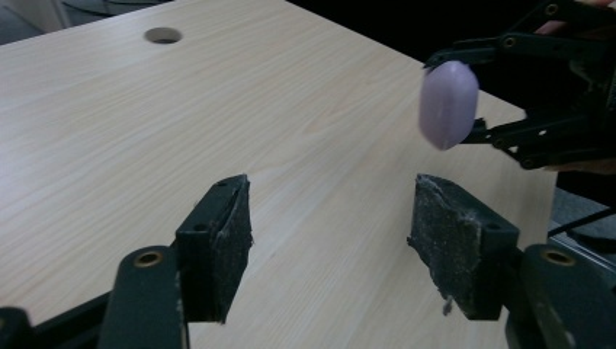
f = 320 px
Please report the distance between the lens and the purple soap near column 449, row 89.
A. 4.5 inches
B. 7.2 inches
B
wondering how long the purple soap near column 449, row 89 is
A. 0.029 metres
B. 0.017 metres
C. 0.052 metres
C
